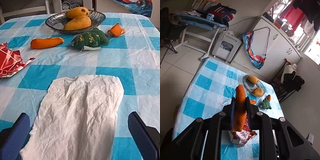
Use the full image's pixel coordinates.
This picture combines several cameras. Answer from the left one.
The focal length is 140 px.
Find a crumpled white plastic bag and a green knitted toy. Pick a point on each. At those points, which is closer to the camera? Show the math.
Crumpled white plastic bag: at (76, 130), depth ≈ 13.3 cm
Green knitted toy: at (90, 38), depth ≈ 23.5 cm
Comparison: 13.3 < 23.5
Closer to the camera: crumpled white plastic bag
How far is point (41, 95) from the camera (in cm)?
17.6
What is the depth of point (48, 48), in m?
0.266
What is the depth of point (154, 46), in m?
0.242
